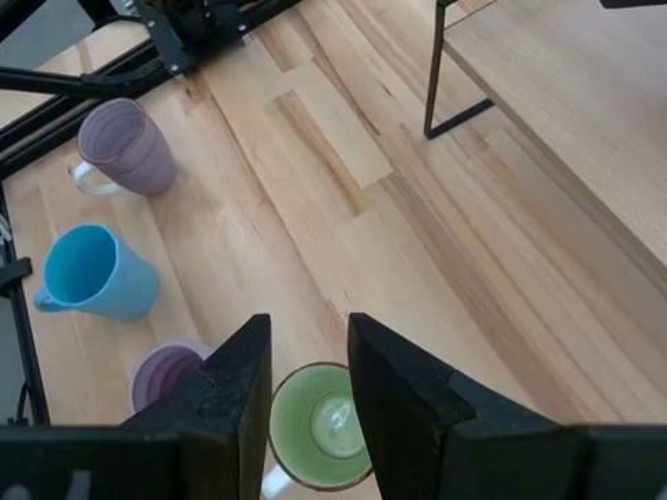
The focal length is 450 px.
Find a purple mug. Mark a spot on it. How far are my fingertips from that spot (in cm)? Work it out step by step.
Where the fingertips would meet: pixel (315, 329), depth ≈ 10.9 cm
Purple mug: pixel (122, 143), depth ≈ 51.7 cm
Forward = object depth - fingertip depth = 51.7 - 10.9 = 40.8 cm
Right of the fingertips ≈ -18.1 cm
Down from the fingertips ≈ -14.4 cm
Distance = √(forward² + right² + down²) = √(40.8² + (-18.1)² + (-14.4)²) = 46.9 cm
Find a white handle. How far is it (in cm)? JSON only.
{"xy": [110, 188], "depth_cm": 55.4}
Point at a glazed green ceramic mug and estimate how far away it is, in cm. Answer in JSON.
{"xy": [317, 439], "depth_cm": 40.9}
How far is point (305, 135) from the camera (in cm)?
54.9
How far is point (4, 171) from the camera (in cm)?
66.0
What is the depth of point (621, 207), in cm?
28.3
